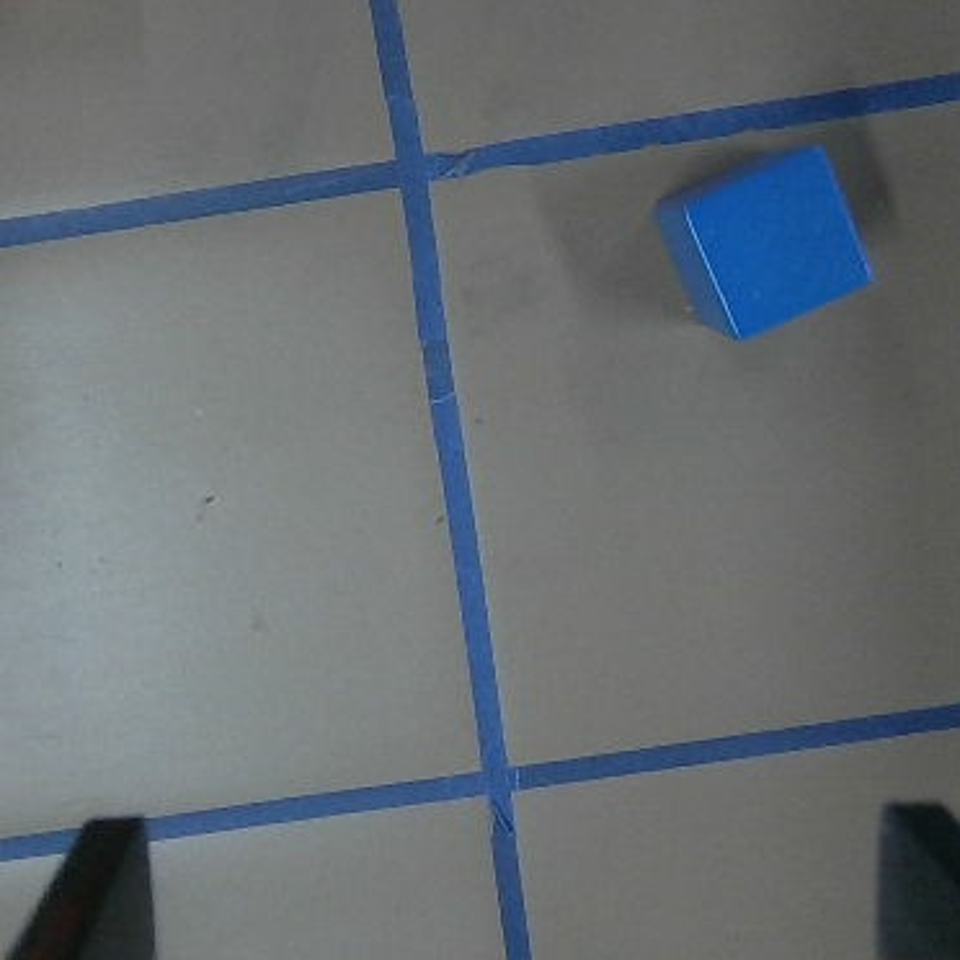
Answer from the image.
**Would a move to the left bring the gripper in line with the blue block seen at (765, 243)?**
No

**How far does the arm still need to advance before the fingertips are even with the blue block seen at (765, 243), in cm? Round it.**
24 cm along the approach axis.

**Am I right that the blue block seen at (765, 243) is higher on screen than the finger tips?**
Yes.

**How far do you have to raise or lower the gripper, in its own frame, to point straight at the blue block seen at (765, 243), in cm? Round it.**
Move 8 cm up.

